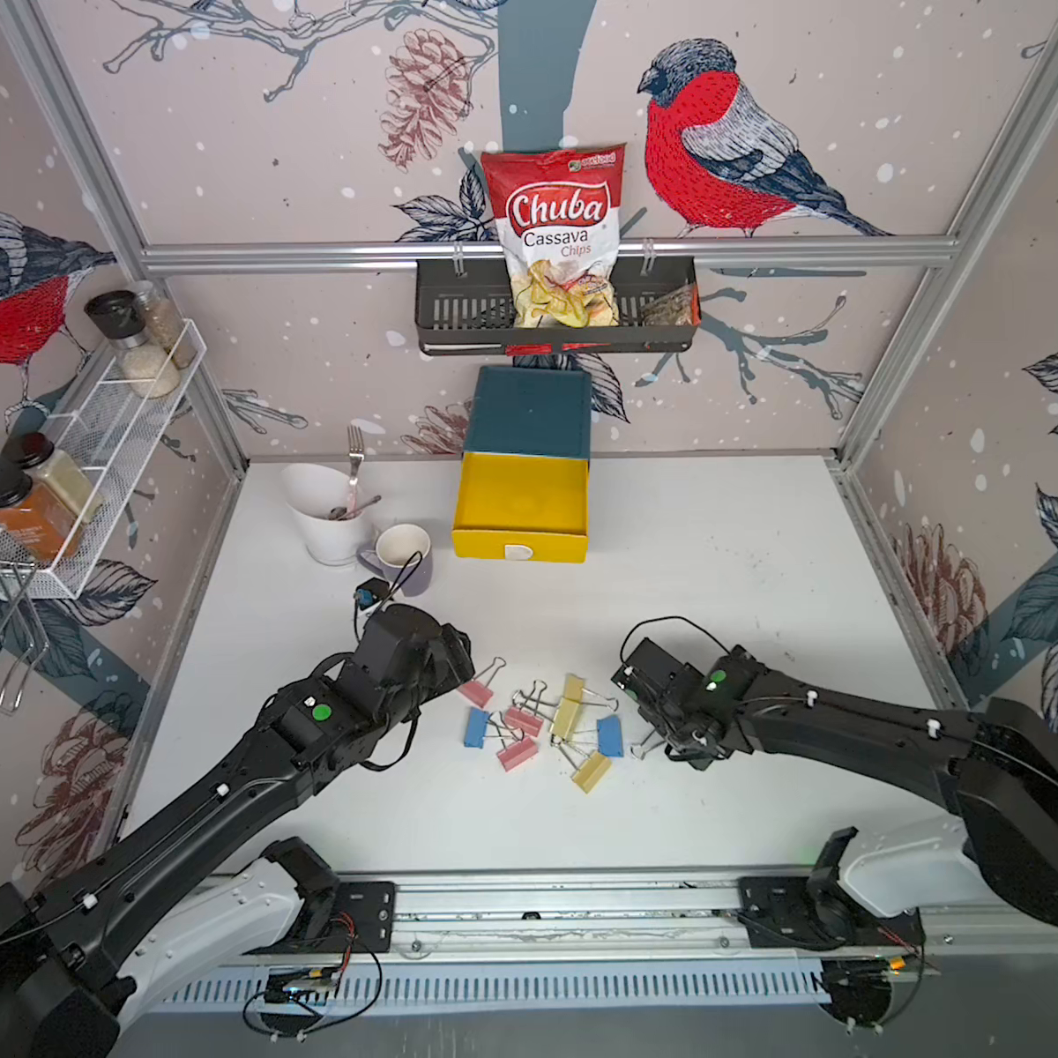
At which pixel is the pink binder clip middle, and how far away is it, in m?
(525, 718), 0.900 m
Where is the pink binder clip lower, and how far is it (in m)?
(510, 756), 0.862 m
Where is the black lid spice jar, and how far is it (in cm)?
(148, 369), 84.2 cm
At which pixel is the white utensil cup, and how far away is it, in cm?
(317, 496), 105.3 cm
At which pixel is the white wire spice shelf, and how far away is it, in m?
(119, 406), 0.865 m
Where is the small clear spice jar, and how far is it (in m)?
(167, 330), 0.869 m
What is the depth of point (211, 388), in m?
1.132
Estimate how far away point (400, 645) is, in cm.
57.0
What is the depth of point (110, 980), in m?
0.421
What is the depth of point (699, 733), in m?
0.613
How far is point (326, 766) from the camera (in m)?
0.528
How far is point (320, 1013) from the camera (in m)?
0.695
